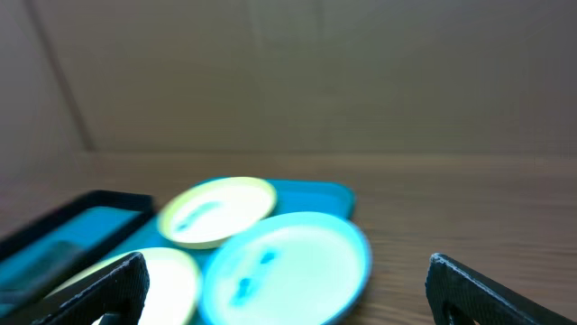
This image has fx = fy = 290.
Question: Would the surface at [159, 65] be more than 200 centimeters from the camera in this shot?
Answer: No.

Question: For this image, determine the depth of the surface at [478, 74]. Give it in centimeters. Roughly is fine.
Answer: That's 48 centimeters.

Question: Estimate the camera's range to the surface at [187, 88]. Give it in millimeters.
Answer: 719 millimeters, roughly.

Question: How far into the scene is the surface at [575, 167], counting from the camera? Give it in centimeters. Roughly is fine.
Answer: Roughly 45 centimeters.

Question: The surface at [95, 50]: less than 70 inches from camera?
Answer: Yes.

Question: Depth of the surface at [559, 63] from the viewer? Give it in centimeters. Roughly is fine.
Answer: I'd say 44 centimeters.

